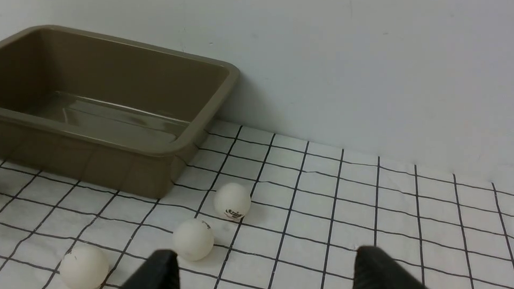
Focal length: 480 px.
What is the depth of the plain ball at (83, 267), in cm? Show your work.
Actual size ~ 4.1 cm
Opposite edges: (67, 285), (101, 250)
Apparent size = sqrt((101 - 67)**2 + (285 - 250)**2) = 49 px
Distance = focal length * actual size / apparent size = 480 * 4.1 / 49 = 40.2 cm
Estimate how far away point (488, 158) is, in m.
0.624
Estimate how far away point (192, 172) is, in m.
0.597
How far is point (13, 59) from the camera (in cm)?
64.7
